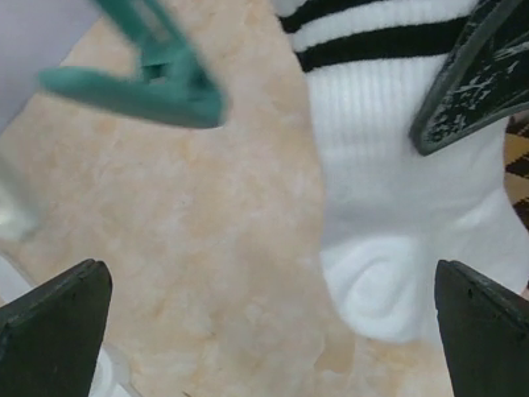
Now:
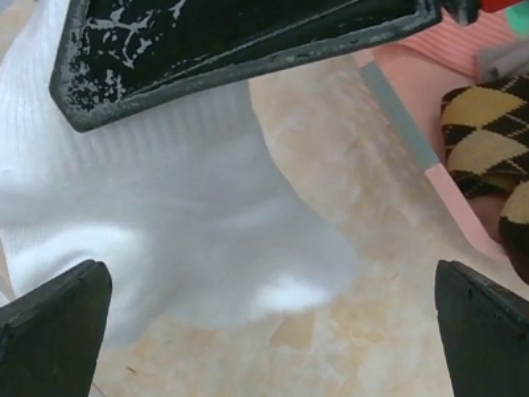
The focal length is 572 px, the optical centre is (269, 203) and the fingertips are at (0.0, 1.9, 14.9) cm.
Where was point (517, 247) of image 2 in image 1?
out of view
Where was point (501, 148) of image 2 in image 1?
[520, 188]
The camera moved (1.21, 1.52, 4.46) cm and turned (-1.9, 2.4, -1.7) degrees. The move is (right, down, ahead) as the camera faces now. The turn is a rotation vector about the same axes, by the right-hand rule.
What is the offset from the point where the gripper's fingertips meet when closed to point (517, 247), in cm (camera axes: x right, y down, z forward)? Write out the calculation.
Same point in image 1: out of view, so can't triangulate
Depth by eye ≈ 28.9 cm
Right of the camera = (x − centre x) × depth / focal length = (517 − 269) × 28.9 / 572 = 12.5 cm
Down from the camera = (y − centre y) × depth / focal length = (247 − 203) × 28.9 / 572 = 2.2 cm
Offset = (right, down, depth) − fingertips = (12.5, 2.2, 28.9) − (0.0, 1.9, 14.9) = (12.5, 0.3, 14.0) cm
Would closing now pinch that exact spot? no
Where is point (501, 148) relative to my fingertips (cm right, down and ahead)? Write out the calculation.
Same point in image 1: (520, 188)
Lens distortion: small
Without the rotation = (520, 188) rotated by (1.9, -2.4, 1.7) degrees = (493, 176)
Disparity in y = 176 − 148 = 28 px
Pixels from centre = 176 − 203 = -27 px
Depth = (focal length × move down − pixels from centre × move ahead) / disparity = (572 × 1.52 − (-27) × 4.46) / 28 = (869.44 − (-120.42)) / 28 = 989.86 / 28 = 35.4 cm
Right of the camera ≈ 14.5 cm
Down from the camera ≈ -3.4 cm
Offset = (right, down, depth) − fingertips = (14.5, -3.4, 35.4) − (0.0, 1.9, 14.9) = (14.5, -5.3, 20.5) cm
Would closing now pinch that exact spot? no
